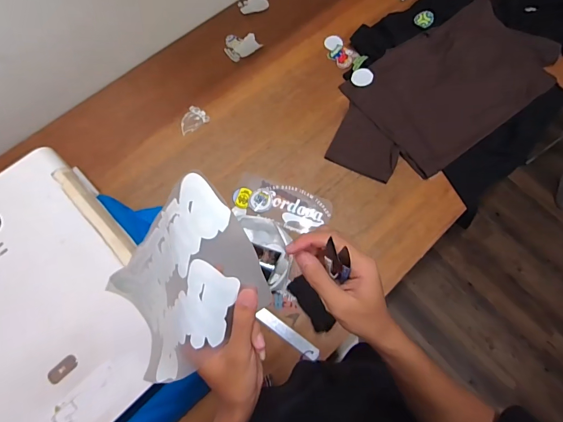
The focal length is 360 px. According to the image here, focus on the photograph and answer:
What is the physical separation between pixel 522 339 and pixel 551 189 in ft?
2.466

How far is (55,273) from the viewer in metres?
0.642

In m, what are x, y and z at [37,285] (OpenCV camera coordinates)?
(-0.432, 0.131, 0.637)

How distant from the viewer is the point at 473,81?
98.7 cm

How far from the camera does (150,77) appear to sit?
0.986m

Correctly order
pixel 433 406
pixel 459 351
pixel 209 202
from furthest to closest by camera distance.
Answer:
pixel 459 351 → pixel 433 406 → pixel 209 202

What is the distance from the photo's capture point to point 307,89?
0.990m

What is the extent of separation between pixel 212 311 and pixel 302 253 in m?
0.098

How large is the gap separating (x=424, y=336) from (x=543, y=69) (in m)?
1.143

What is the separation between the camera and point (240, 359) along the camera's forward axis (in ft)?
1.083

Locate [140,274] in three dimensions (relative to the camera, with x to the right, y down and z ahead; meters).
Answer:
(-0.164, 0.073, 0.418)

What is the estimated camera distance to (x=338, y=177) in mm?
909

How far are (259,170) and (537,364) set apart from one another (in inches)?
62.09

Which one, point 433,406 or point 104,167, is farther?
point 104,167

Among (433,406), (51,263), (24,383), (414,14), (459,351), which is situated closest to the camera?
(433,406)

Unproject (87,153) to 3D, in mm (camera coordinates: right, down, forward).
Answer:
(-483, -145, 887)

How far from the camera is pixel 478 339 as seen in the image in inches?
61.34

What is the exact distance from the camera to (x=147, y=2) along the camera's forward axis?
947 mm

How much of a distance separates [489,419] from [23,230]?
783 mm

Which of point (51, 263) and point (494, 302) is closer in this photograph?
point (51, 263)

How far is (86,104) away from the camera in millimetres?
955

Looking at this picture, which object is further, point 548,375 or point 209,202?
point 548,375

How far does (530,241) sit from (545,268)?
13.8 centimetres
